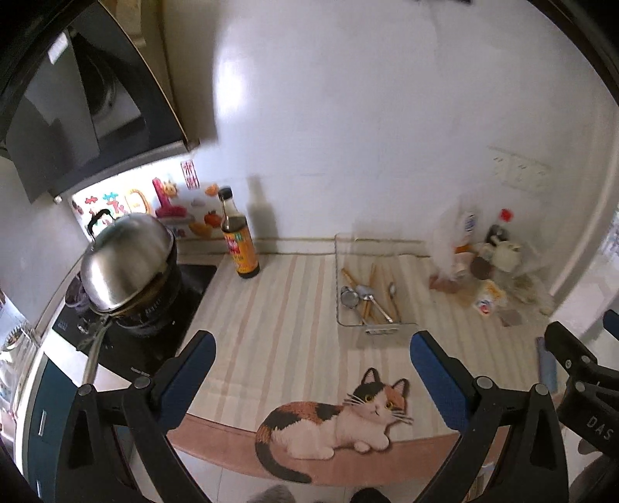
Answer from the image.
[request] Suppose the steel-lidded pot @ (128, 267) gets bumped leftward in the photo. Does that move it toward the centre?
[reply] no
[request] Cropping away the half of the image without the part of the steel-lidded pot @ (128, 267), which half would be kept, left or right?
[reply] left
